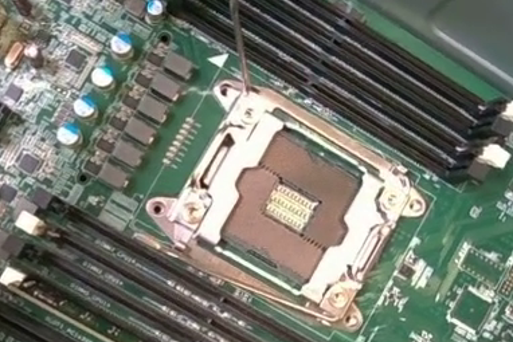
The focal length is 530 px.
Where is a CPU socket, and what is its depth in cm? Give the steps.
Location: (288, 209)
Opposite edges: (200, 160), (377, 258)
Apparent span = sqrt((377 - 200)^2 + (258 - 160)^2) = 202 px
True span: about 8.5 cm
Distance = focal length * true span / apparent span = 530 * 8.5 / 202 = 22.3 cm
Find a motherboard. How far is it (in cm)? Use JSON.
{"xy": [333, 252], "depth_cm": 21.9}
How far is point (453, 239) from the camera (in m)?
0.229
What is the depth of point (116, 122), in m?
0.216
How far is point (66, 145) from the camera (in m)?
0.211
